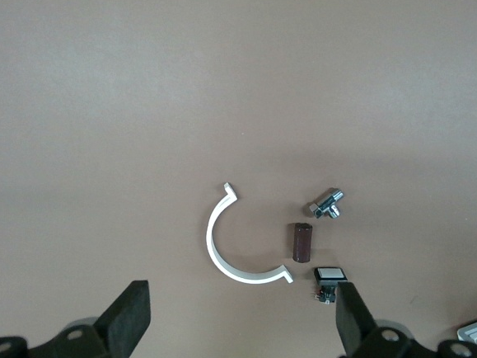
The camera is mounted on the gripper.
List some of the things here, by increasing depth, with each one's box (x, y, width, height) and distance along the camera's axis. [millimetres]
1. metal pipe fitting: [309, 189, 35, 30], 526 mm
2. dark brown cylinder: [292, 223, 21, 40], 528 mm
3. white curved plastic part: [206, 183, 87, 101], 542 mm

